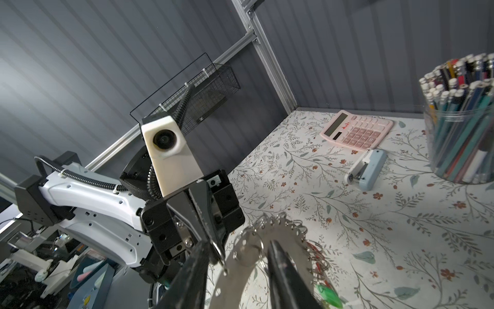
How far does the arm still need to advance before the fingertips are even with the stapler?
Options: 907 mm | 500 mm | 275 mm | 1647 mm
275 mm
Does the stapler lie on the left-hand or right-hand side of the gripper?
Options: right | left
right
